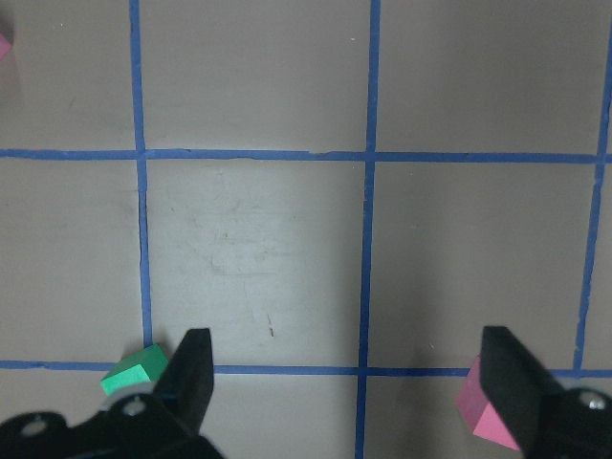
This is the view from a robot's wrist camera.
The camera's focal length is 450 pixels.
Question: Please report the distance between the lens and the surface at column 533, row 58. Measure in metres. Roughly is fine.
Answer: 0.45 metres

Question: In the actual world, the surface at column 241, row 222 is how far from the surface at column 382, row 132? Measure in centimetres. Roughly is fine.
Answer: 17 centimetres

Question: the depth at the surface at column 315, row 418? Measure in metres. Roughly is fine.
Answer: 0.51 metres

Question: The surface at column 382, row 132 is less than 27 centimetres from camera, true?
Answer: No

